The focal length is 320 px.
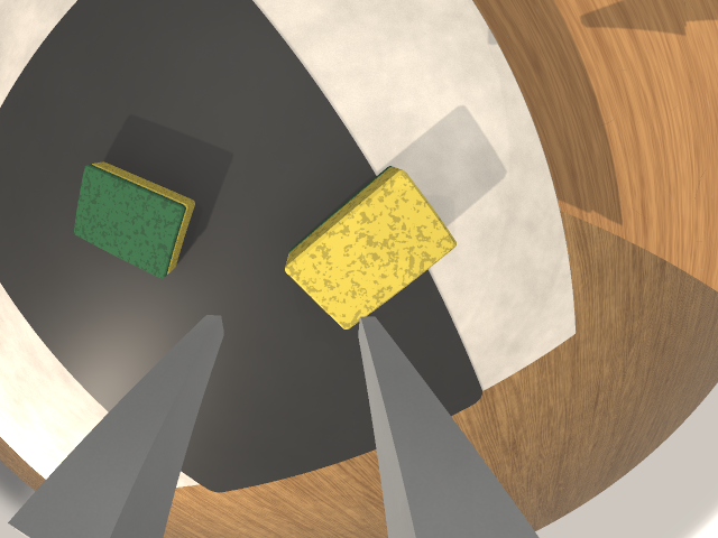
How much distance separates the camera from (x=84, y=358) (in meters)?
0.249

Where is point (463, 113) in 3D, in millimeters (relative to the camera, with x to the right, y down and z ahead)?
(81, -113, 208)

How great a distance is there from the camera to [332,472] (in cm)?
130.5

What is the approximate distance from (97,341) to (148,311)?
0.092 meters

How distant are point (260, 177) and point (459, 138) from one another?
14.7 cm

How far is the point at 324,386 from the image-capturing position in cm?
28.7

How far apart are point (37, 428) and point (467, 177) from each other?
74.4cm

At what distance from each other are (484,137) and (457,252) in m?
0.094

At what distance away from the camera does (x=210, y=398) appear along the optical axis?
282mm

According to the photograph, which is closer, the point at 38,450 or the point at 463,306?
the point at 463,306

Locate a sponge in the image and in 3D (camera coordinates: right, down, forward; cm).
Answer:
(369, 248), at (0.7, -1.3, 20.0)

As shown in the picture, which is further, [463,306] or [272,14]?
[463,306]

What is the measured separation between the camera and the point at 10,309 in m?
0.214

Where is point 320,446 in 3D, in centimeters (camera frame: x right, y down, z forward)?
(-3.9, 20.6, 32.6)

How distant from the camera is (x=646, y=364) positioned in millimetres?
1389

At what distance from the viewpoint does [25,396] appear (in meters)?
0.269

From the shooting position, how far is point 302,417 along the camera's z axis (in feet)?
0.992

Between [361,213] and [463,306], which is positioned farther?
[463,306]
